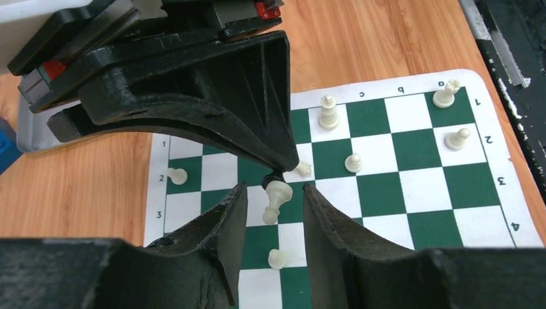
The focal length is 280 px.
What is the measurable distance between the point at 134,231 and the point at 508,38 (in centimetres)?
41.4

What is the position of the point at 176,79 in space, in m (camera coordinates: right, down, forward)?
(-0.039, -0.030, 0.106)

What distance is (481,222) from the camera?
223 mm

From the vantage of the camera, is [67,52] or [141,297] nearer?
[141,297]

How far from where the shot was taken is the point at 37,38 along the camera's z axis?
0.077m

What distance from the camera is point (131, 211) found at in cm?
28.0

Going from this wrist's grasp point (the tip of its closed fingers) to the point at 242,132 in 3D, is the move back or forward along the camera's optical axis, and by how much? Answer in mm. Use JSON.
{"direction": "back", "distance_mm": 21}

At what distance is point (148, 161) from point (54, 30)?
23.8 centimetres

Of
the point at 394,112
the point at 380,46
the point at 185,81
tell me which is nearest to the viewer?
the point at 185,81

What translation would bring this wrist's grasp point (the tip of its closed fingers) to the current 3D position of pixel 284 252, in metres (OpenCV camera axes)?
(0.007, 0.064, 0.088)

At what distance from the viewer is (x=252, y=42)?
0.405ft

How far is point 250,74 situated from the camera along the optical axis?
0.139m

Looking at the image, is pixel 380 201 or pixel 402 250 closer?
pixel 402 250

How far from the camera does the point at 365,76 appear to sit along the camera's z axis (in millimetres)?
282

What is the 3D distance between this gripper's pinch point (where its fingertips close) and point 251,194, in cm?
11.7

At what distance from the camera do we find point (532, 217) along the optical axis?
0.717ft

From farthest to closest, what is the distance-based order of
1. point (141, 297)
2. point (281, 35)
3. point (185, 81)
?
point (281, 35) > point (185, 81) > point (141, 297)

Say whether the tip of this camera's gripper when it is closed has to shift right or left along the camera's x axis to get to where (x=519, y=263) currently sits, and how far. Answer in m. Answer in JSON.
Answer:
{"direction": "right", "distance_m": 0.031}

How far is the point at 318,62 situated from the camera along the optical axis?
29.7 centimetres

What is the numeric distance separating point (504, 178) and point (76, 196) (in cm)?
41.1

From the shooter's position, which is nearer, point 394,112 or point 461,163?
point 461,163

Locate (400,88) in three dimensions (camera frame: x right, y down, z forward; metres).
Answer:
(0.119, -0.067, 0.271)

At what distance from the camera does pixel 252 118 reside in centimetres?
14.1

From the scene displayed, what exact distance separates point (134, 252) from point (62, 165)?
0.358 meters

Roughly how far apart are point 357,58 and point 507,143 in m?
0.156

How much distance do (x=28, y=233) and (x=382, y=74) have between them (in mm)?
405

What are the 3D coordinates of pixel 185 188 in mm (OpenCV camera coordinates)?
(-92, 32, 276)
